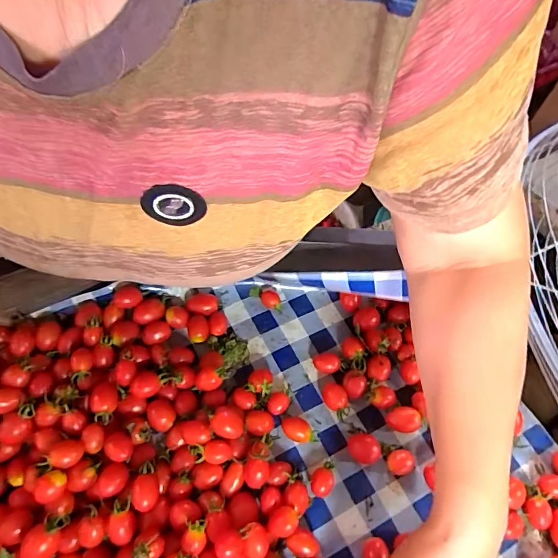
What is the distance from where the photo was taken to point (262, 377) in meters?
0.420

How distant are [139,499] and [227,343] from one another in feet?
0.569

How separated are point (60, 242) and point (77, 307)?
0.207m

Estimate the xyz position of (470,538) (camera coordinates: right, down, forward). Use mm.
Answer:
(122, 166, 258)

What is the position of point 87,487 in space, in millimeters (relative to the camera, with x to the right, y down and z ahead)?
(-169, 184, 350)

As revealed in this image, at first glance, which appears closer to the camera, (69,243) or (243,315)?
(69,243)

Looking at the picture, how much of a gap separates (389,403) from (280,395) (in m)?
0.116

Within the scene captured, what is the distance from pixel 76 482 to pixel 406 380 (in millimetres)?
338

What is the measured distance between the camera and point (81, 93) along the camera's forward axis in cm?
20.1

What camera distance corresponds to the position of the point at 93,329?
1.400 ft

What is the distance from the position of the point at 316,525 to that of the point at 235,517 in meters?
0.080

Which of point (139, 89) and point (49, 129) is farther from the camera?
point (49, 129)

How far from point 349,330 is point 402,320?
6.2cm

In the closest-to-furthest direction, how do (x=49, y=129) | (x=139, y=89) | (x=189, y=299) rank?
1. (x=139, y=89)
2. (x=49, y=129)
3. (x=189, y=299)

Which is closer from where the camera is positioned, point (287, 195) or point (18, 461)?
point (287, 195)

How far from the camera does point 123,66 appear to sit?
7.50 inches

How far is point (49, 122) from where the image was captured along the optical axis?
0.719ft

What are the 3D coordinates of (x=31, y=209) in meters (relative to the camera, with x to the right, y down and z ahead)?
(-0.150, -0.042, 0.249)

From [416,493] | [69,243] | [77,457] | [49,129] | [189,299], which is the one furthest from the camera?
[189,299]

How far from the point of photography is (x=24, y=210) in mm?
249

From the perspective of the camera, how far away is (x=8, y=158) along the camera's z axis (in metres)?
0.228

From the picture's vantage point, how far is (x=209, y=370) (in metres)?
0.409

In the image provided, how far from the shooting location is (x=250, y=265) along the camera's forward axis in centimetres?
28.8
